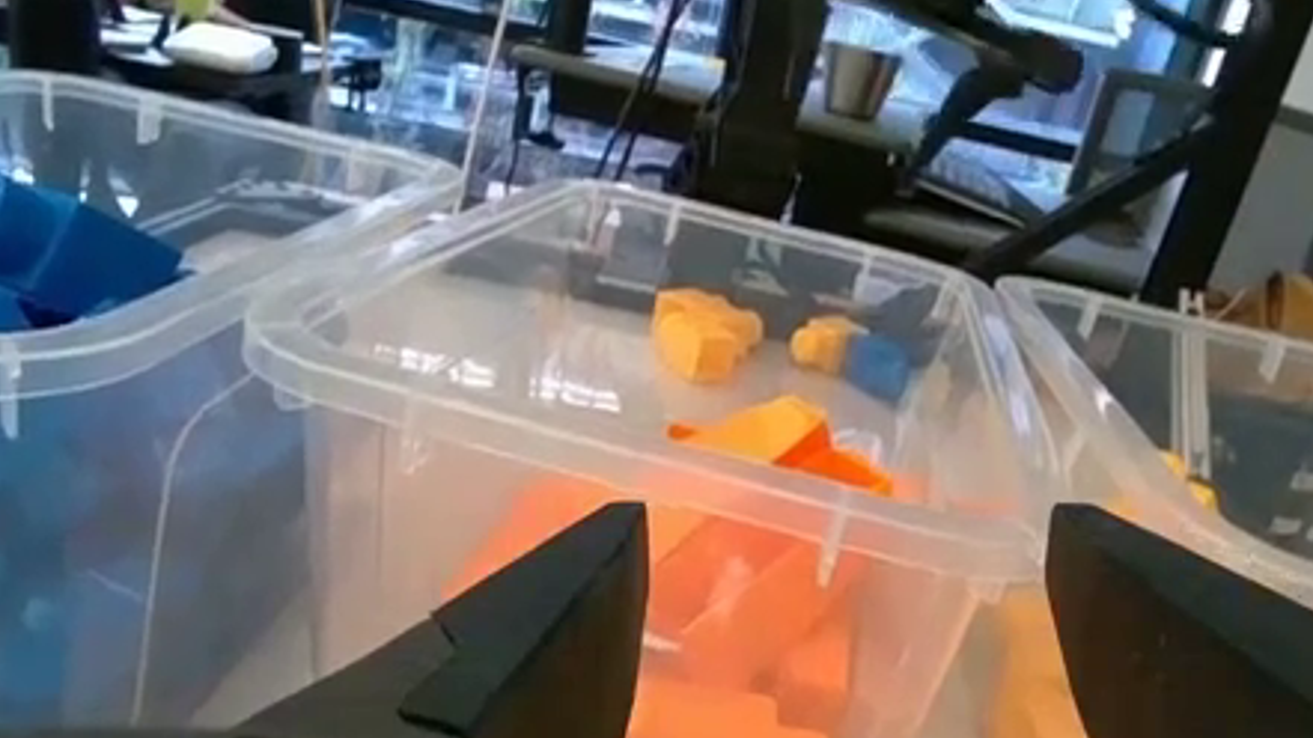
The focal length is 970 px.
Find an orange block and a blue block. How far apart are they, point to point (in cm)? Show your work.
Orange block: at (817, 668), depth ≈ 21.9 cm
Blue block: at (22, 233), depth ≈ 27.8 cm
Offset in the image plane ≈ 25.1 cm
Depth offset = 27.8 − 21.9 = 5.9 cm
Straight-line distance = √(offset in the image plane² + depth offset²) = √(25.1² + 5.9²) = 25.8 cm
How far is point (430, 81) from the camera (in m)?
3.33
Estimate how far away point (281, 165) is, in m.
0.39
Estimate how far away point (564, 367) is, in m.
0.42
